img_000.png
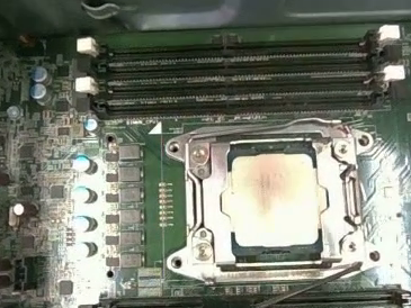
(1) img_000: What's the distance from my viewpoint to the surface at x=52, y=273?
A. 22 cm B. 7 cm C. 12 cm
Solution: A
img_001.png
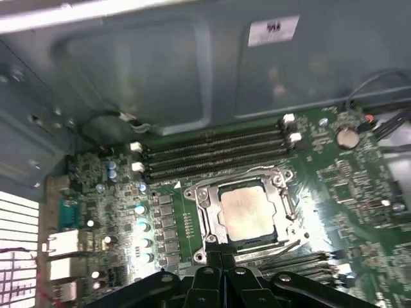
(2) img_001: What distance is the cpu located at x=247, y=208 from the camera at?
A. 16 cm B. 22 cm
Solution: B
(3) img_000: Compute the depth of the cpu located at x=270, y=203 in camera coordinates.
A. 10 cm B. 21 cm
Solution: B
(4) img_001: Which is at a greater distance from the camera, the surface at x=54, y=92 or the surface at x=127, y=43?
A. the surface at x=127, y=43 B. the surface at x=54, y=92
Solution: B
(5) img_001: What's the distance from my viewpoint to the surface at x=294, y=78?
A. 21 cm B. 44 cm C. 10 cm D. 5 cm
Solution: A
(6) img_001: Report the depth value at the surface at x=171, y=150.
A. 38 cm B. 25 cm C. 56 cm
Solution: B
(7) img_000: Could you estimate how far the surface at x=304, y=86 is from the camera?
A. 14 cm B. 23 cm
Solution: B
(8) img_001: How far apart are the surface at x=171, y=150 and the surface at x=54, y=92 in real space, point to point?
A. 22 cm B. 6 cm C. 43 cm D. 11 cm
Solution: D
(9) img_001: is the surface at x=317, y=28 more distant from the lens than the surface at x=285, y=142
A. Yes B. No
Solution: B
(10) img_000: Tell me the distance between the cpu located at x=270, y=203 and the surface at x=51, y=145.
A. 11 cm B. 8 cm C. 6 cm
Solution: A
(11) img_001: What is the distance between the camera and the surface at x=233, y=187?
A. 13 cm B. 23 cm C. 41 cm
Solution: B
